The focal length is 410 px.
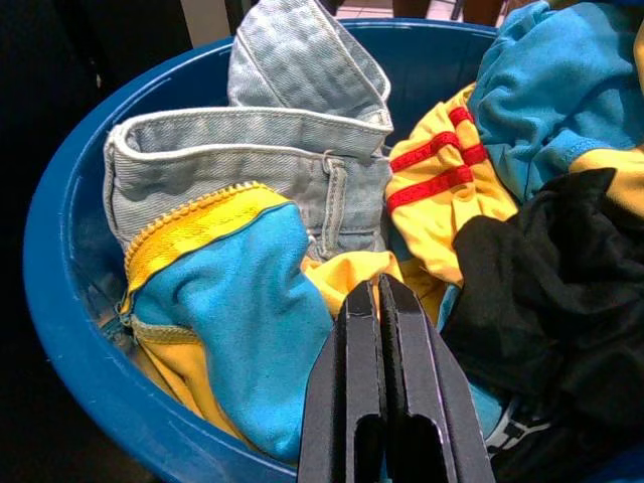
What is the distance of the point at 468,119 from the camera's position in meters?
0.261

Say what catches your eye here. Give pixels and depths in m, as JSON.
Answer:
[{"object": "turquoise-and-yellow garment", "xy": [235, 302], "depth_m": 0.146}]

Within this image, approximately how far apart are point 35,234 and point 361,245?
157 mm

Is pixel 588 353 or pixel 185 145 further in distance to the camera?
pixel 185 145

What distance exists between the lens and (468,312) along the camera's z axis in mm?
148

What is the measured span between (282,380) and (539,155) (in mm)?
188

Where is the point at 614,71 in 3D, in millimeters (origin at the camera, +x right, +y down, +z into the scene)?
(155, -91, 218)

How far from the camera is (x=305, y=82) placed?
0.691 ft

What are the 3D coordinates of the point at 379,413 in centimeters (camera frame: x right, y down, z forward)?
(0.9, 2.8, 6.8)

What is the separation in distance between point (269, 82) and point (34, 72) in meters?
0.111

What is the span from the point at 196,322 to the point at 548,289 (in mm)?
127

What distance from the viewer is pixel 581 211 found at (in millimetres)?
169

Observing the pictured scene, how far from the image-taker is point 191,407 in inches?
6.23

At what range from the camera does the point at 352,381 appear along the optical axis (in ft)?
0.239

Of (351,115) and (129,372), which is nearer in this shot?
(129,372)

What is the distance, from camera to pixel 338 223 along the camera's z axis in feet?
0.736

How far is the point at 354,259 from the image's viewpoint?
0.167m

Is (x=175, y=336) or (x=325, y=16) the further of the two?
(x=325, y=16)
